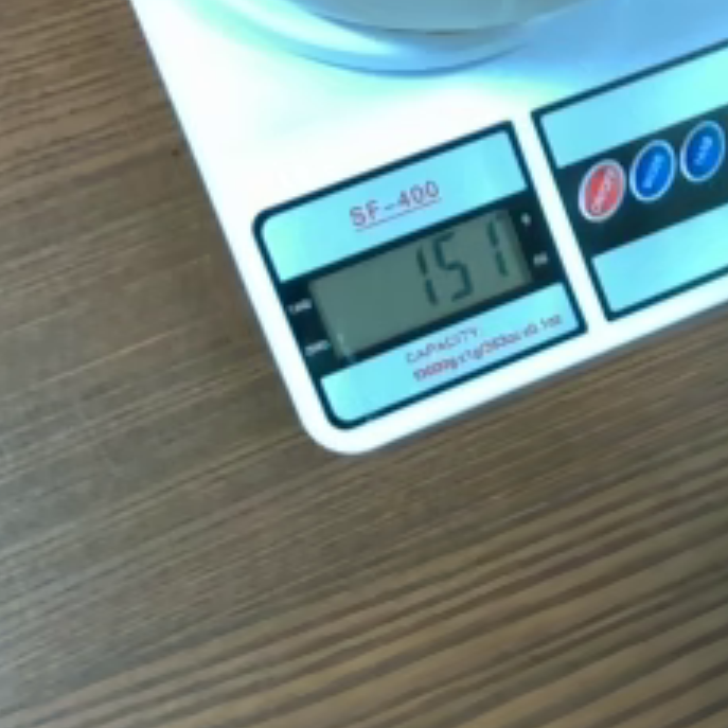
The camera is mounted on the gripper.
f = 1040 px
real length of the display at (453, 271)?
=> Roughly 5.0 cm.
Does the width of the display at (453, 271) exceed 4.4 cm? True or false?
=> False.
